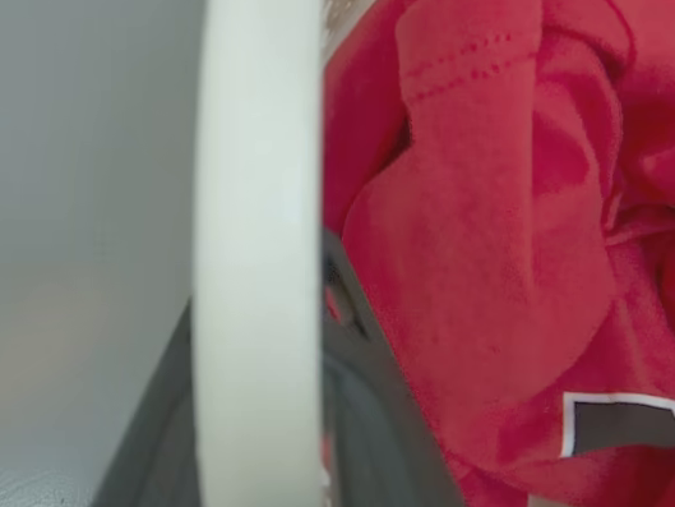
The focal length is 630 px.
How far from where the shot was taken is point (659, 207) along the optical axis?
17.6 cm

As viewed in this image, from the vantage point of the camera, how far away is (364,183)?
13.6 cm

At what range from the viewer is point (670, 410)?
0.160 meters

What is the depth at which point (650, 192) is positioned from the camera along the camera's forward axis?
16.5 centimetres

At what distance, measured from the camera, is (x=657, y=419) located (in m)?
0.160
